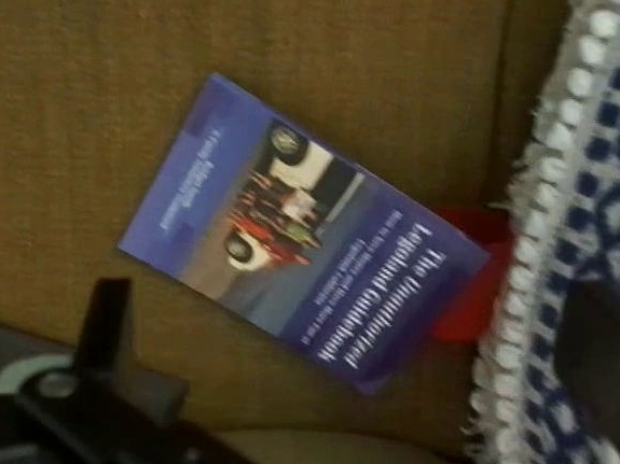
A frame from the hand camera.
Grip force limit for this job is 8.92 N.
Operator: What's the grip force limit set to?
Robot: The grip force limit is 8.92 N.
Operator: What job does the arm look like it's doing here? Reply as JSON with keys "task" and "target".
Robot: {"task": "probably picking up or moving an item", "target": "purple-blue guidebook"}
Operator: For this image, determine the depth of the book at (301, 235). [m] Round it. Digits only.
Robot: 0.59
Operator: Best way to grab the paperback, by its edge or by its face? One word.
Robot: Edge
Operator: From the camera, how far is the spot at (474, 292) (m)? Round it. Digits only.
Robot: 0.59
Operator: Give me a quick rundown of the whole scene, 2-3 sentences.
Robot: A purple-blue Legoland guidebook lies at an angle on a brown fabric-like surface, with a red item partly hidden behind it. A blue and white patterned textile with a bobbly white trim runs down the right side. Dark gripper parts show at the lower left, and the image is a bit blurry.
